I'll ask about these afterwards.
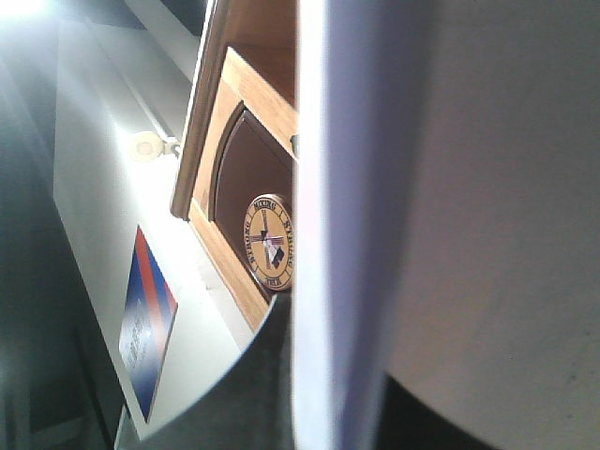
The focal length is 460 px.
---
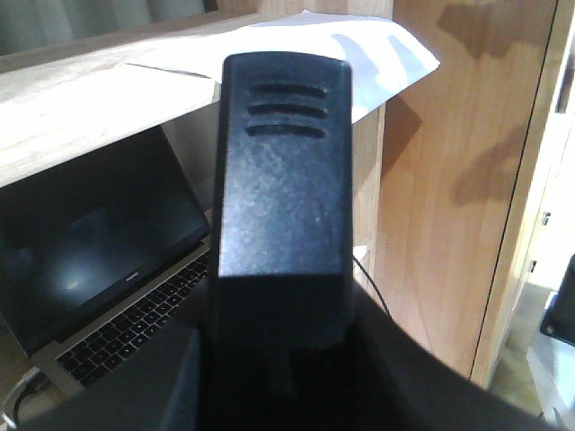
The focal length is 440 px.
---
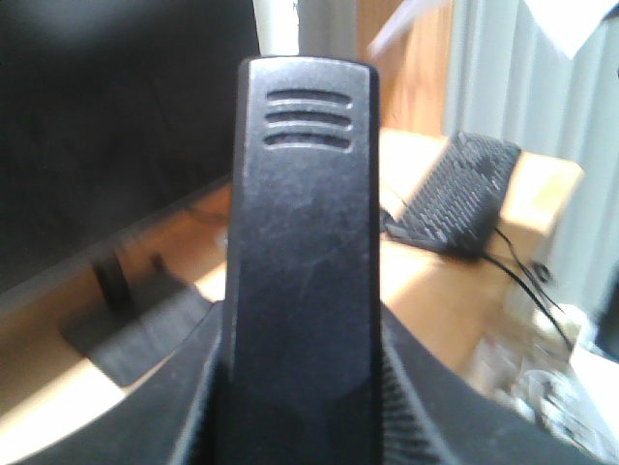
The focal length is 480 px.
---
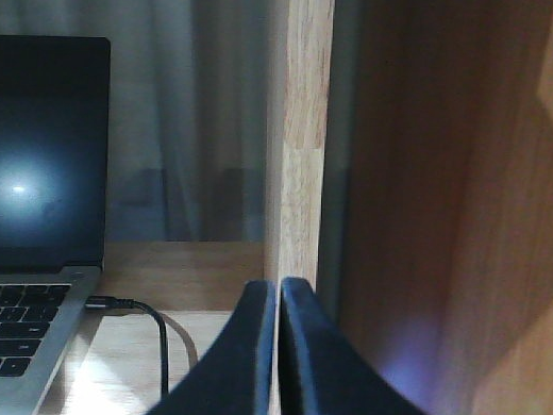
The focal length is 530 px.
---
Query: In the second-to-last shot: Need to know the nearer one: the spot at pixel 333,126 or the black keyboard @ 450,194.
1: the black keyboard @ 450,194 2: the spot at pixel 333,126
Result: 2
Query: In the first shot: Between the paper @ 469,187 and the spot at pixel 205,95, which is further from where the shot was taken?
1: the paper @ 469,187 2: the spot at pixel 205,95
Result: 2
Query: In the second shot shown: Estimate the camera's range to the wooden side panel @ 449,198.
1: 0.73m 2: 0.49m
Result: 1
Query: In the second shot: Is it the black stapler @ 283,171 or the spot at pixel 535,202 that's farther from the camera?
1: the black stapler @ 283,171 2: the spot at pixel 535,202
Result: 2
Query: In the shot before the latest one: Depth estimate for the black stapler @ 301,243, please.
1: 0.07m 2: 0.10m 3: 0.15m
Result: 2
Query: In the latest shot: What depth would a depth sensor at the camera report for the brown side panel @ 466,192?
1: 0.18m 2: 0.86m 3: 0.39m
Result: 3
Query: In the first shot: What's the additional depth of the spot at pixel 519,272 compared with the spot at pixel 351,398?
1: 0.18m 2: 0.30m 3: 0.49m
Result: 2
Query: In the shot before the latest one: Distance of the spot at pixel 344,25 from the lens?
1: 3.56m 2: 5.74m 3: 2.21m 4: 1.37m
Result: 4
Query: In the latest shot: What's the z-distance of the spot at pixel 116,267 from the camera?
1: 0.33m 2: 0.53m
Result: 2
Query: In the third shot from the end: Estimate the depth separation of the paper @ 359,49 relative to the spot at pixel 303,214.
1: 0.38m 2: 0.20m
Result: 1
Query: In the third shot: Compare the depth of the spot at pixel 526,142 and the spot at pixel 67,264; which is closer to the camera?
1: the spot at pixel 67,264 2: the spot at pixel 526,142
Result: 1
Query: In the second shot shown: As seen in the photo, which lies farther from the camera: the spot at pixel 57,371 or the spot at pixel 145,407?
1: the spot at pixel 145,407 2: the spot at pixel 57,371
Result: 2
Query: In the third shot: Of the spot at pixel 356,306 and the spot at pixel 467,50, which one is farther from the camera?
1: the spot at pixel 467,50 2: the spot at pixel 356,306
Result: 1
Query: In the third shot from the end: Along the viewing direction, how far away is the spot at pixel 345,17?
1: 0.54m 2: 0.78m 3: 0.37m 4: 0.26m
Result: 1
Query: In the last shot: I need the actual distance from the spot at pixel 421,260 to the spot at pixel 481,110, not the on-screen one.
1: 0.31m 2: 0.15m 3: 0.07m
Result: 2
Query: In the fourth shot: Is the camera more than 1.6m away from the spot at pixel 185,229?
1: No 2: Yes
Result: 1
